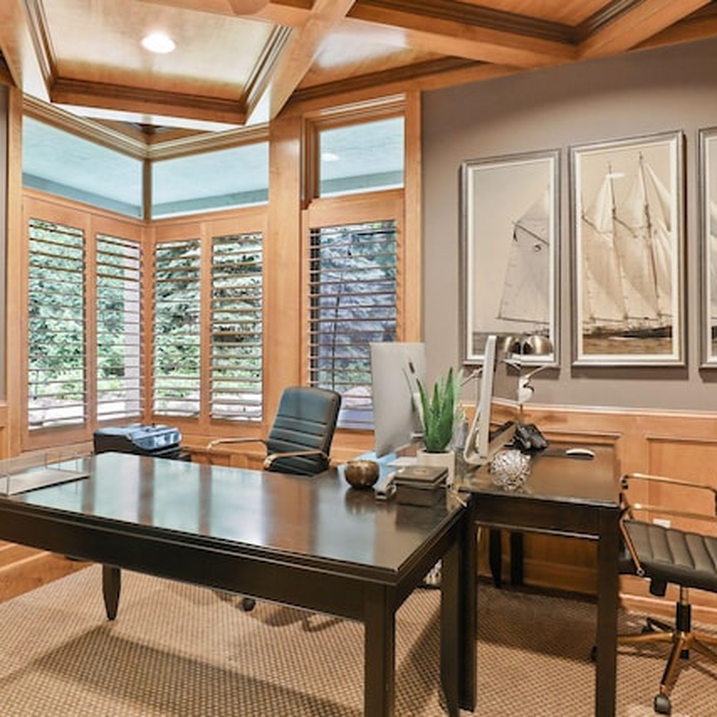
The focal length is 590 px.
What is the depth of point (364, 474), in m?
2.09
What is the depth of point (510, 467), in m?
2.11
